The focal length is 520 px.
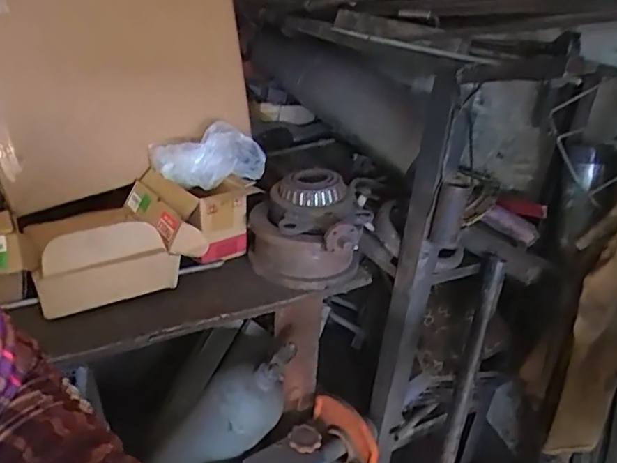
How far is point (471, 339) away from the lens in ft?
3.542

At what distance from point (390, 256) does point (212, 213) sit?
0.353 metres

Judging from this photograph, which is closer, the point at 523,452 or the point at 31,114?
the point at 31,114

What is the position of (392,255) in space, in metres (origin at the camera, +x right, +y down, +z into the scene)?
(0.164, 0.047, 1.015)

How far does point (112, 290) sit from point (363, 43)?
2.139ft

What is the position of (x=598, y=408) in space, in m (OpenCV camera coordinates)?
(0.537, 0.329, 0.961)

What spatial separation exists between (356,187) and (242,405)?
20.49 inches

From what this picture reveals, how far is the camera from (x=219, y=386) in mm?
1015

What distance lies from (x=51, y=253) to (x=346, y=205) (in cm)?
49.3

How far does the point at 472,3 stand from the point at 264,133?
766mm

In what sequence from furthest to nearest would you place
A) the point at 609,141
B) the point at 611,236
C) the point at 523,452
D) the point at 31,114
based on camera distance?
1. the point at 523,452
2. the point at 31,114
3. the point at 609,141
4. the point at 611,236

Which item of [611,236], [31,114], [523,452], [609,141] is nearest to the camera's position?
[611,236]

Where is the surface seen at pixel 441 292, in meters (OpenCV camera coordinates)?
(0.327, 0.150, 1.275)

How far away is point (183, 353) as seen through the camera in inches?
48.58

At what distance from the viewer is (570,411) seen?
0.975 meters

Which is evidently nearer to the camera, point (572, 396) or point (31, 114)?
point (572, 396)

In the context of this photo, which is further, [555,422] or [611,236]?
[555,422]

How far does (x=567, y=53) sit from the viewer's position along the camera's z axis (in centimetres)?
73.8

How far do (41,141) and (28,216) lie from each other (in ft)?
0.551

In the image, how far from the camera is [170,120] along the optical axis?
3.663 ft

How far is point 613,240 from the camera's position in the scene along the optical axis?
0.863 meters

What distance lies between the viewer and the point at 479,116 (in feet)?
4.384

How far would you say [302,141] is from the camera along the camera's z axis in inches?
59.77
